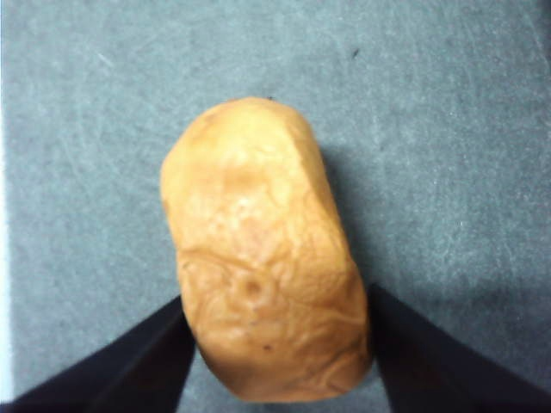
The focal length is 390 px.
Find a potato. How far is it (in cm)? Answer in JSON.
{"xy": [263, 257], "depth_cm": 9.8}
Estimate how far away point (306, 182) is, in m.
0.099
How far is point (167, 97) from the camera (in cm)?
15.5
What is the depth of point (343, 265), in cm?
9.8
